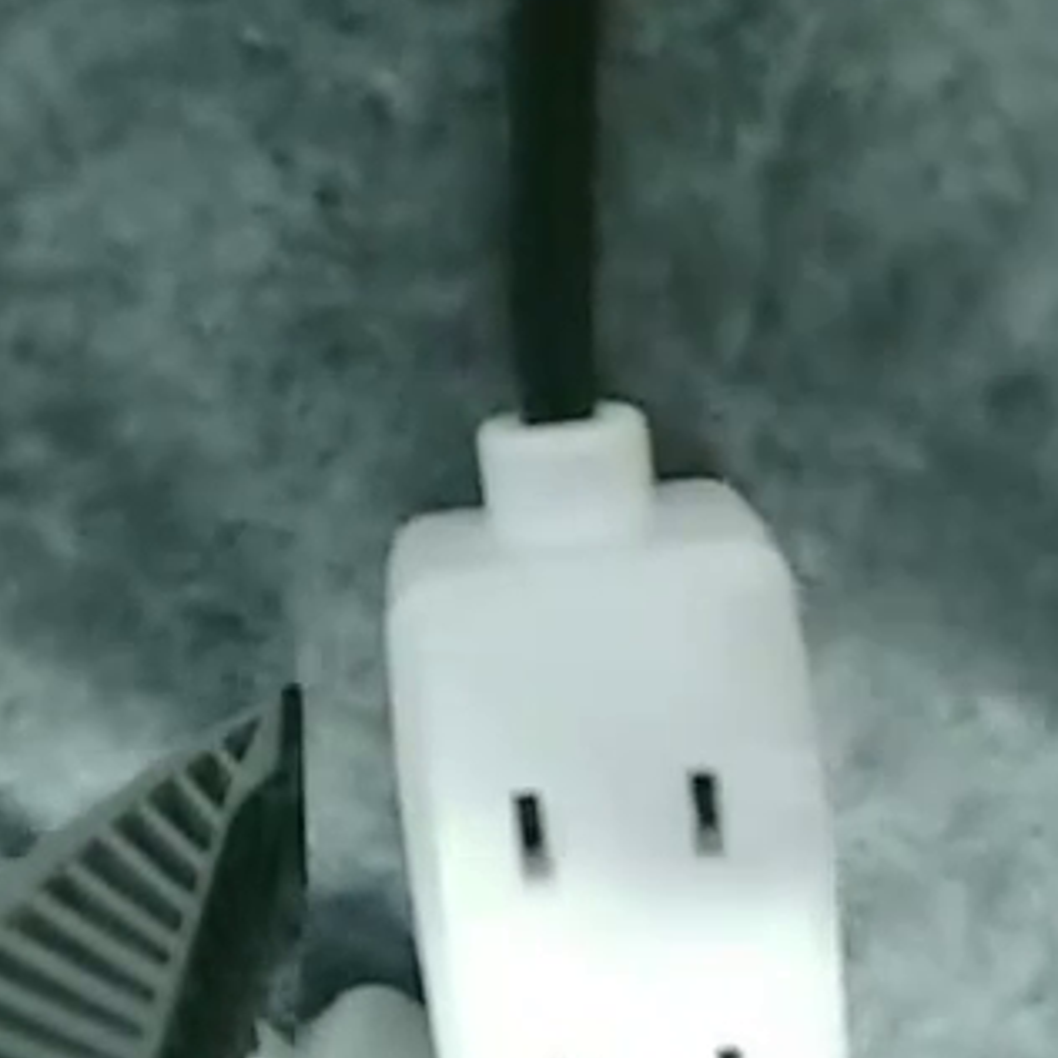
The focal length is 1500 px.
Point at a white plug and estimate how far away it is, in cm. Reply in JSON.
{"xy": [607, 734], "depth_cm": 10.2}
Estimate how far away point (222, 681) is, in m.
0.12
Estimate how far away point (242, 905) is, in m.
0.10
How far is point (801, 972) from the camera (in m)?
0.11
